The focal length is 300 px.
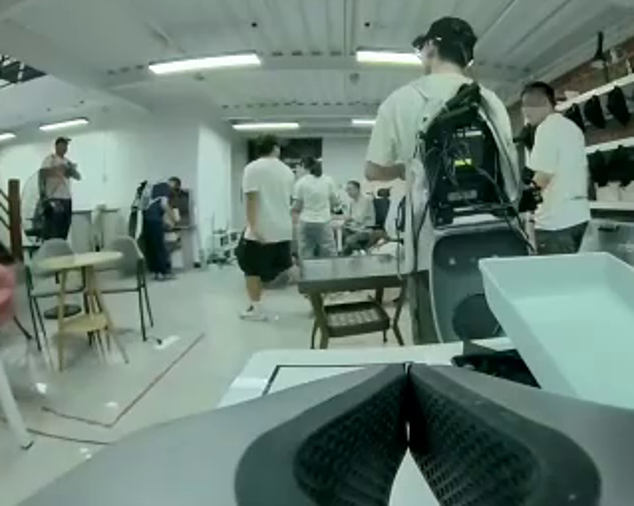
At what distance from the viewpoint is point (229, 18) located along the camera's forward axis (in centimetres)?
275.9

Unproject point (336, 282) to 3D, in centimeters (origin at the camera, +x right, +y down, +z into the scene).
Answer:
(10.2, 15.9, 160.9)

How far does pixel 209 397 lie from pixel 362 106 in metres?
4.58

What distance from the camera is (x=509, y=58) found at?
2.99 metres

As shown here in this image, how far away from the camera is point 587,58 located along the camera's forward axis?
2.04 meters

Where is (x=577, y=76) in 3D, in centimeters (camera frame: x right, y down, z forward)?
(292.7, -207.7, 225.2)

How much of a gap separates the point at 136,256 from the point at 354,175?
134.62 inches

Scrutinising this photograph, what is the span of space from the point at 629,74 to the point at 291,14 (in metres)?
3.26

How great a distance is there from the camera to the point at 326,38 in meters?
3.16

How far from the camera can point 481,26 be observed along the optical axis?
2.43 m

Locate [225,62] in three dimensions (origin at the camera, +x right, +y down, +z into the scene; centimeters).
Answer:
(-108.3, -199.3, 293.6)

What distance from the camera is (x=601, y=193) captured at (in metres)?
1.60

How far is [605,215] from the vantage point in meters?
1.66

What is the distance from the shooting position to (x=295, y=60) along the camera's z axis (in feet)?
11.92

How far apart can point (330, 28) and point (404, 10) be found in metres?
0.90

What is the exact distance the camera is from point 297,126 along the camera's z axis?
16.149ft
